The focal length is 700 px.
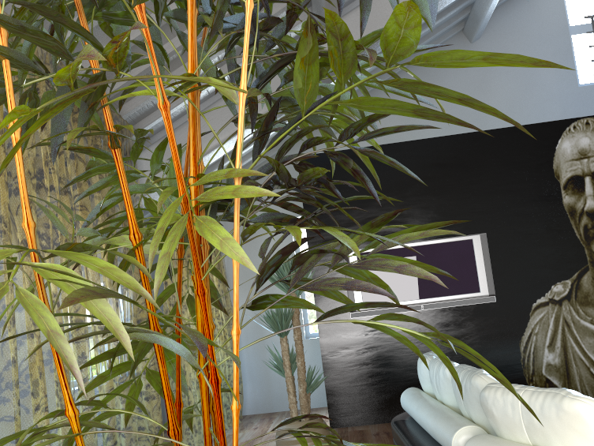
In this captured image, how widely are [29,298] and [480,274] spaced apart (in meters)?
6.11

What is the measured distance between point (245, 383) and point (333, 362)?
2011 millimetres

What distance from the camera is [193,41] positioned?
1.12m

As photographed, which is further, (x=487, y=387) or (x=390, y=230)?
(x=390, y=230)

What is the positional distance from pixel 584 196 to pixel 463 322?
161 centimetres

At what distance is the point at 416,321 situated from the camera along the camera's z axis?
1.01 meters

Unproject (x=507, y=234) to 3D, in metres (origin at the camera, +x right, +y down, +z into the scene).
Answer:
(1.96, 0.11, 6.60)

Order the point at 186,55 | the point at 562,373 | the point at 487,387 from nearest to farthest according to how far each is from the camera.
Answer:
1. the point at 487,387
2. the point at 186,55
3. the point at 562,373

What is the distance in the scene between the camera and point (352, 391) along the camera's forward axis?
21.3ft

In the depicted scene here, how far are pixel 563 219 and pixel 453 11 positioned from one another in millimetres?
2612

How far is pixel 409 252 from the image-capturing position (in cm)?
658

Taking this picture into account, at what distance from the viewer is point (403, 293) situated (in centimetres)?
654

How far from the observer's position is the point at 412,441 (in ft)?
8.83

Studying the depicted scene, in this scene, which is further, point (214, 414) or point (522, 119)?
point (522, 119)

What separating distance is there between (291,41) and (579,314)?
583cm

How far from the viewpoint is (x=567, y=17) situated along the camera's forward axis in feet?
28.4

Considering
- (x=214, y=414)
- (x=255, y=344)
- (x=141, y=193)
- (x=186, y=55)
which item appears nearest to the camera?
(x=214, y=414)

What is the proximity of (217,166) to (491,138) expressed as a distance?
285cm

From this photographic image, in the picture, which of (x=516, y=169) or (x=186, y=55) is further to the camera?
(x=516, y=169)

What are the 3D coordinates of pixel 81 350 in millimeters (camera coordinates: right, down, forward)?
(-3391, 2011, 10828)

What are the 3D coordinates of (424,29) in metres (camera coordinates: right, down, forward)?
(1.36, -2.07, 7.66)

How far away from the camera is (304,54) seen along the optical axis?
0.72 metres

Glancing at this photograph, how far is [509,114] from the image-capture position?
8439mm
